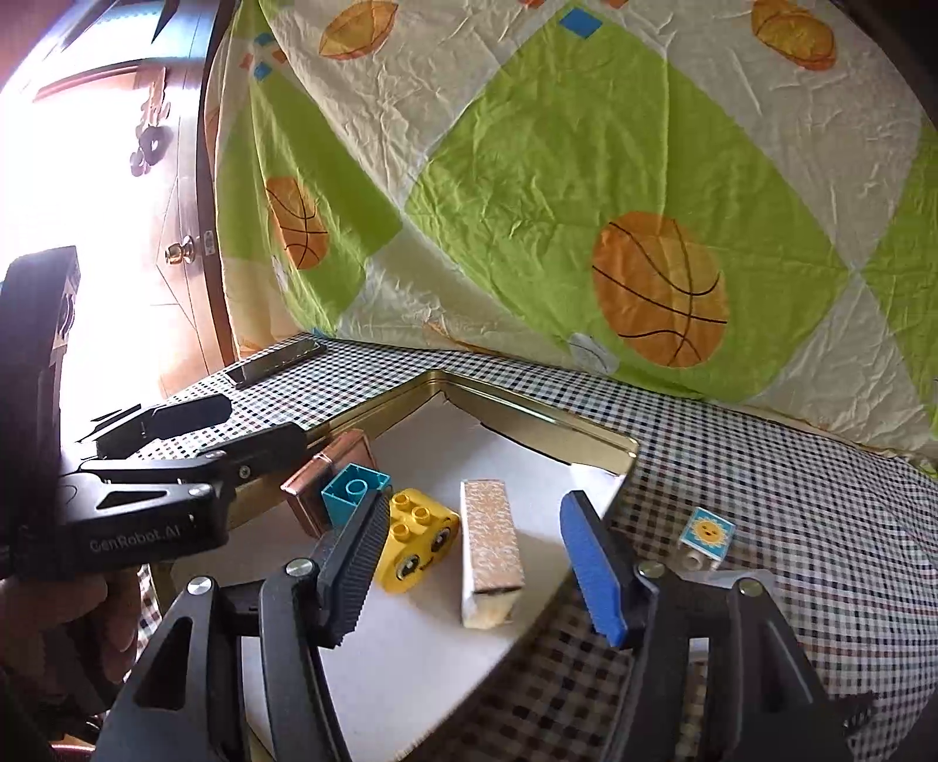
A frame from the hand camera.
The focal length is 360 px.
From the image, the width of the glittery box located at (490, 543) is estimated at 3 cm.
